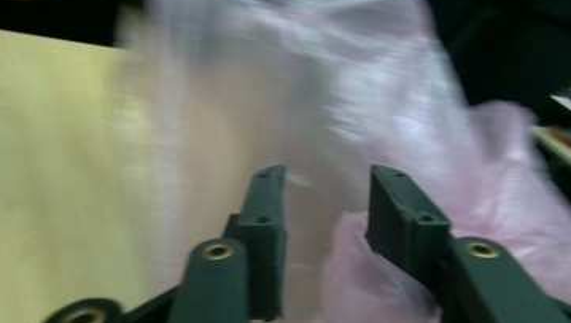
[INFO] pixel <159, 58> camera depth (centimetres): 13.8
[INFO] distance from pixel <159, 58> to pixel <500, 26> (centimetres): 206.8
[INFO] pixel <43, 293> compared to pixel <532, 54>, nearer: pixel <43, 293>
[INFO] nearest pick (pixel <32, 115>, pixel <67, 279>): pixel <67, 279>
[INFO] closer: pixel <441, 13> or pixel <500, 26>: pixel <441, 13>
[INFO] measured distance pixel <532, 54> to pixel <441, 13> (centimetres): 48.3
